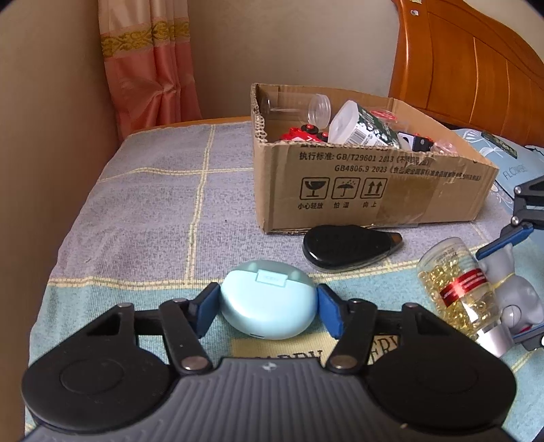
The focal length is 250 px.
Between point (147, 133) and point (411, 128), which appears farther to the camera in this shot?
point (147, 133)

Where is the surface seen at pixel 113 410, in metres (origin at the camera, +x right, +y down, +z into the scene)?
(-0.033, 0.038, 0.036)

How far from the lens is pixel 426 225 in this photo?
0.22 m

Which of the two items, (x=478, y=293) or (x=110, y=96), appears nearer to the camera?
(x=478, y=293)

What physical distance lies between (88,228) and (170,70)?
0.50 metres

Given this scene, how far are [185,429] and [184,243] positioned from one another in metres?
0.17

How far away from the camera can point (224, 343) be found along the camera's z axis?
0.14m

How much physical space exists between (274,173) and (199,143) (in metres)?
0.20

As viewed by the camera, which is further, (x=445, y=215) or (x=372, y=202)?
(x=445, y=215)

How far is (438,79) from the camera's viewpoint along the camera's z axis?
0.62 m

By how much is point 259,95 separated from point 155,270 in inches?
11.42

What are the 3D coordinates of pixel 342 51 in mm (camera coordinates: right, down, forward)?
(272, -654, 735)

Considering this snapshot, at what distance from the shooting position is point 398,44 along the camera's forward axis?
614 mm

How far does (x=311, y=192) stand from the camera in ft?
0.58

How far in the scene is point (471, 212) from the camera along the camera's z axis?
8.41 inches

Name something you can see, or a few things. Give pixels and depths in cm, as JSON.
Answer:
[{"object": "checked blanket", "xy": [153, 204], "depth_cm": 22.6}]

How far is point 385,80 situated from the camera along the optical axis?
0.81 m

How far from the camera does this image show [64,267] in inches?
6.35
